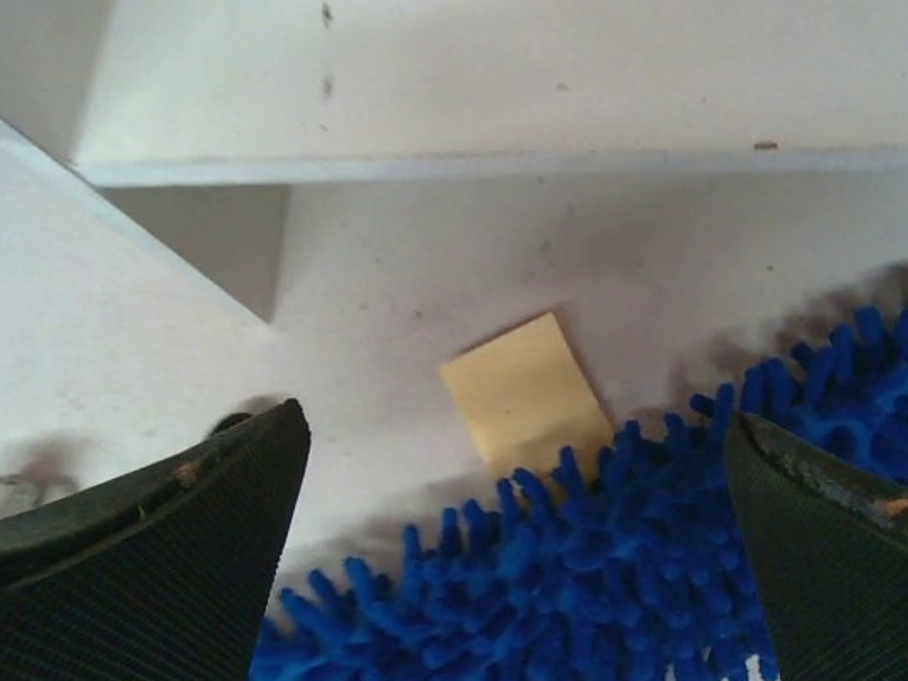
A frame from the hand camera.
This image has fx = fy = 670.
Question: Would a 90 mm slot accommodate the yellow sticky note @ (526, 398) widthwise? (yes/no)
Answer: yes

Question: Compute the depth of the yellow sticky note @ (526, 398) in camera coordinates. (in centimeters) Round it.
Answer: The camera sees the yellow sticky note @ (526, 398) at a depth of 27 cm.

